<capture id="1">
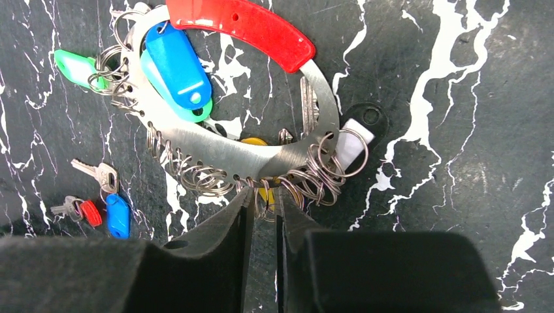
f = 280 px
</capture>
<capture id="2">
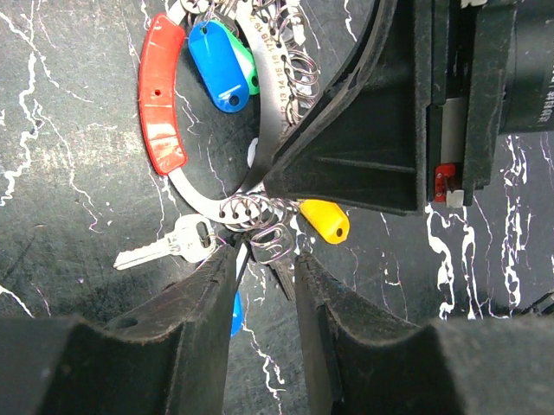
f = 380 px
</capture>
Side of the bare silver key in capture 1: left.
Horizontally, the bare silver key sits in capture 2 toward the left.
